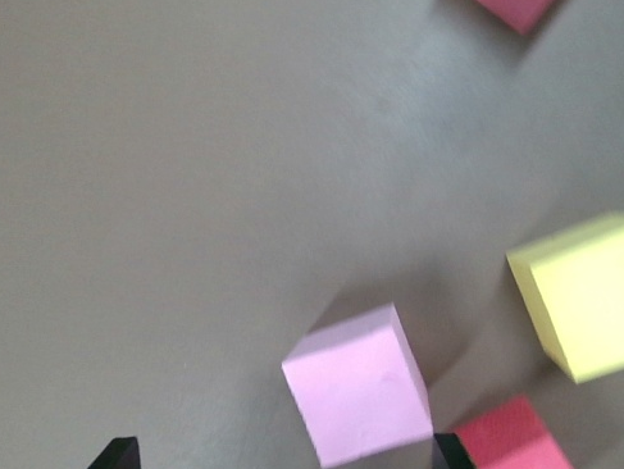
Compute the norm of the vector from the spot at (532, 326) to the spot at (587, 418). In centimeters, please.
6.5 centimeters
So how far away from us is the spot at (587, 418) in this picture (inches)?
11.3 inches
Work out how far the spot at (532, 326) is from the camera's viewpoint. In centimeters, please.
29.0 centimeters
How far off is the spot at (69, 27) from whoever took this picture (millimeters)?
336 millimeters
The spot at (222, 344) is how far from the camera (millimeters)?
325 millimeters
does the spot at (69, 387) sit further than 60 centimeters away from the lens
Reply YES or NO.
NO
